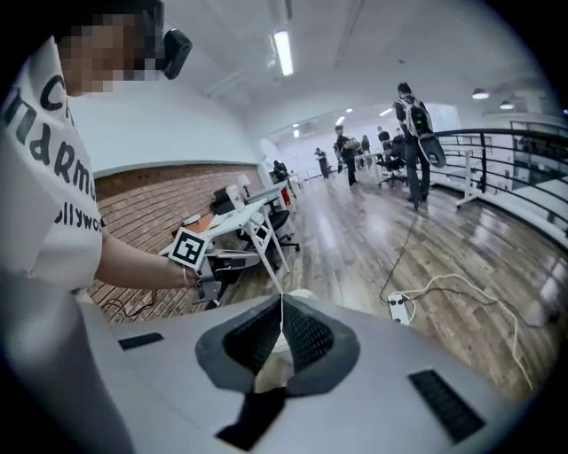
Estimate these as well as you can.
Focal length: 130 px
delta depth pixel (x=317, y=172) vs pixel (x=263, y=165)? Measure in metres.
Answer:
1.41 m
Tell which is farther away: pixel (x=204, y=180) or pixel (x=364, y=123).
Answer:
pixel (x=364, y=123)
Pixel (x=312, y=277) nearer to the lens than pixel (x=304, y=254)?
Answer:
yes
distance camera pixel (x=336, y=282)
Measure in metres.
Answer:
1.01 m
